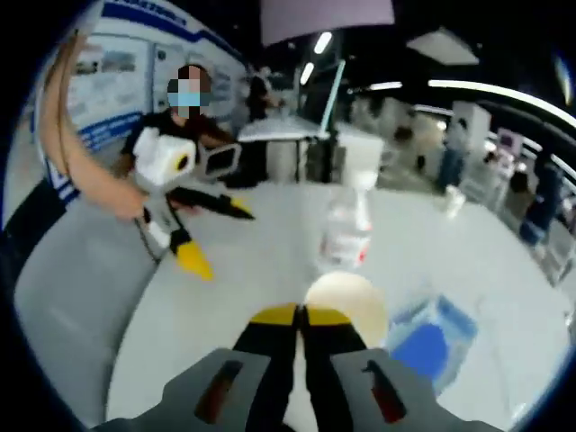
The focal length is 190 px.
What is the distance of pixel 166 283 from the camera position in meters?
0.238

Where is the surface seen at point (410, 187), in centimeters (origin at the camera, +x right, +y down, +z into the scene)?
(181.1, -51.6, 264.7)

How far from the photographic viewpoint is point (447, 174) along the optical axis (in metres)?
2.441

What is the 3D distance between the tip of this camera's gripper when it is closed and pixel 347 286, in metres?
0.029

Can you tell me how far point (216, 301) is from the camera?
9.03 inches

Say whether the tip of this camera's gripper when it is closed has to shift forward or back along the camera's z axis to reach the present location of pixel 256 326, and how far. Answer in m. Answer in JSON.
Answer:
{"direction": "back", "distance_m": 0.047}

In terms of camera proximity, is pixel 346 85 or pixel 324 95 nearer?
pixel 324 95

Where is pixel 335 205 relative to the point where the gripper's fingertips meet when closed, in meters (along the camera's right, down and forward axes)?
(0.028, -0.070, 0.070)

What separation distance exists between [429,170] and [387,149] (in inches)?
79.79

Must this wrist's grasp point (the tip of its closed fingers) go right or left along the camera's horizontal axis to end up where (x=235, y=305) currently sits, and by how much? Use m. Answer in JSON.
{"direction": "left", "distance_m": 0.095}

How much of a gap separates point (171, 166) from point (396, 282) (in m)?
0.365

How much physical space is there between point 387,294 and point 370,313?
163 mm

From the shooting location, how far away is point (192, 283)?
0.249m

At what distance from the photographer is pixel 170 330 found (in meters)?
0.177

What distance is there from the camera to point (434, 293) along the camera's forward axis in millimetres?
248

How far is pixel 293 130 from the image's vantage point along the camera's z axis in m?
0.567

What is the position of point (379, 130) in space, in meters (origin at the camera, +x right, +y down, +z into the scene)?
(2.027, -2.228, 4.059)

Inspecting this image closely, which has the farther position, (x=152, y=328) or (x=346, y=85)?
(x=346, y=85)

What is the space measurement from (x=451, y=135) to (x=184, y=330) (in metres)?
3.707

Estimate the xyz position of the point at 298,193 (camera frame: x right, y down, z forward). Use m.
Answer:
(0.002, -0.074, 0.520)

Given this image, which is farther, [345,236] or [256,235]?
[256,235]

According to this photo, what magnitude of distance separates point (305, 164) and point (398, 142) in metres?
3.587

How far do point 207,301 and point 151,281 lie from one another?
0.378ft

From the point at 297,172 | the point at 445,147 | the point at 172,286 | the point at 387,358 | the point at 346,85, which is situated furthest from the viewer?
the point at 346,85

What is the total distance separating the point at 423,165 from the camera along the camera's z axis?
360.0cm

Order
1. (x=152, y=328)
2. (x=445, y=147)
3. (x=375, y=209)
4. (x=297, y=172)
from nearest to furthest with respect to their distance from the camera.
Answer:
(x=152, y=328), (x=375, y=209), (x=297, y=172), (x=445, y=147)

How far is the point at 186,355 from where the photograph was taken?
0.155 meters
